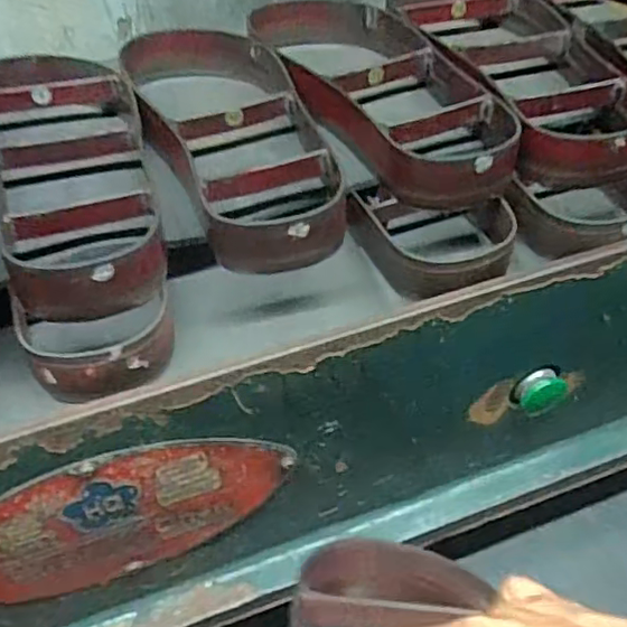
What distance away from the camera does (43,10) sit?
1319mm

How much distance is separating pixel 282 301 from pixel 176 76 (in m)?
0.23

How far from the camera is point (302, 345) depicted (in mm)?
401

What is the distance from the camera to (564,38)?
0.53 m

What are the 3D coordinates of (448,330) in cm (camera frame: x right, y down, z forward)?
(8.4, 1.1, 42.9)

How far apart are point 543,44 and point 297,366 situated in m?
0.33

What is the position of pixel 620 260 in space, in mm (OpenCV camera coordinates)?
(198, -34, 444)

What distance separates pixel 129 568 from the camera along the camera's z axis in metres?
0.46

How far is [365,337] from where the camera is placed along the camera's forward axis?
1.339 feet

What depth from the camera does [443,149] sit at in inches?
19.67

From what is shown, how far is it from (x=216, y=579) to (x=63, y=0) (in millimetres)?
1221

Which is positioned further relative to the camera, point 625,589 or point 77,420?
point 625,589

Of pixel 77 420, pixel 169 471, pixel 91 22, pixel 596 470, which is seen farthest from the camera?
pixel 91 22

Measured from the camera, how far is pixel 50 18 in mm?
1336

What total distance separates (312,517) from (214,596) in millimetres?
92

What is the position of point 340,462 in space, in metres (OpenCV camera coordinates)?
(0.019, 0.105, 0.485)

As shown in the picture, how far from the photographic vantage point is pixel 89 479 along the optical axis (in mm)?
396

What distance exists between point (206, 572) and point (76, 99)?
36.5 centimetres

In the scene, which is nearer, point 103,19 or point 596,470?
point 596,470

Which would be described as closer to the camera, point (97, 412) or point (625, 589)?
point (97, 412)

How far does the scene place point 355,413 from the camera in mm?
451

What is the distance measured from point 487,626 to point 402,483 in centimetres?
28.4

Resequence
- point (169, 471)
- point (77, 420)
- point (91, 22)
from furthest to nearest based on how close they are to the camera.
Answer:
point (91, 22) > point (169, 471) > point (77, 420)
